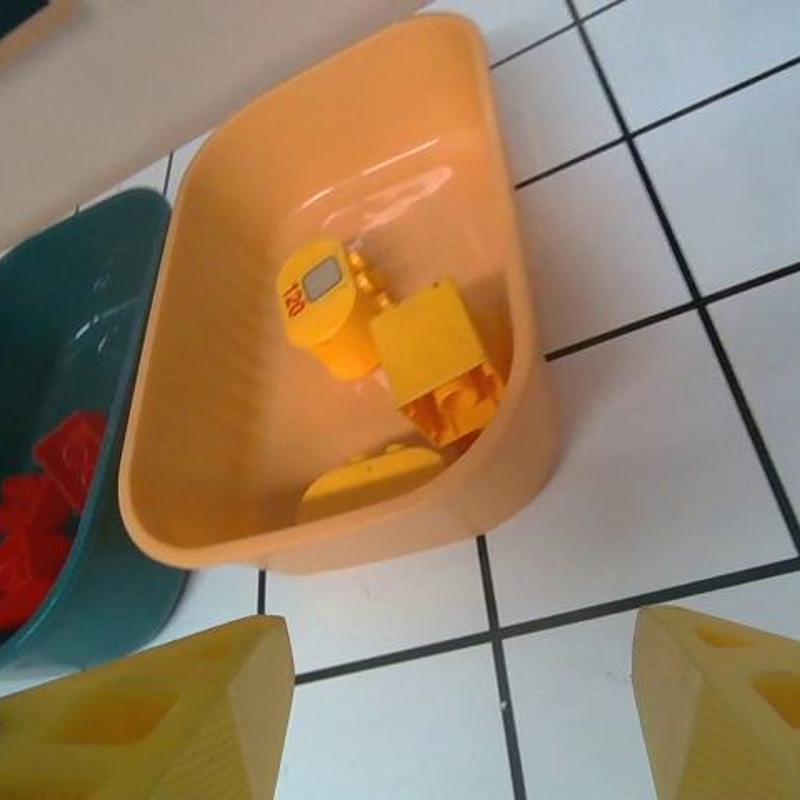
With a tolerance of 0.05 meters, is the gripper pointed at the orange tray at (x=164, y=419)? No
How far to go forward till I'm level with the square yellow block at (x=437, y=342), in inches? 4.9 inches
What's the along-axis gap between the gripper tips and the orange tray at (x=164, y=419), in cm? 16.6 centimeters
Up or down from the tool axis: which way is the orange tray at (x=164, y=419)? Down
